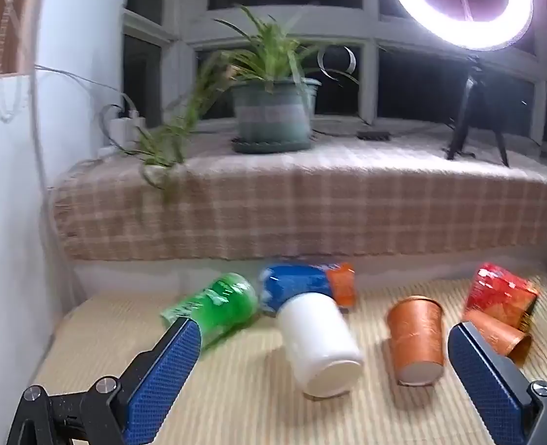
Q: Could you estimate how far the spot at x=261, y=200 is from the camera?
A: 15.6in.
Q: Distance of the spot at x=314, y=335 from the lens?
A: 11.4in.
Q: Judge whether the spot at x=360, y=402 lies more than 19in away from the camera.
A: No.
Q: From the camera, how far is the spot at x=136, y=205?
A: 15.8in.
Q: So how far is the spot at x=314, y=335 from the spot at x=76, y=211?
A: 15.7in.
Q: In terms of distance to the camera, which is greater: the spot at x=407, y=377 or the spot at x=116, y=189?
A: The spot at x=116, y=189.
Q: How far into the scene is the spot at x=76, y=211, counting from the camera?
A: 16.1in.
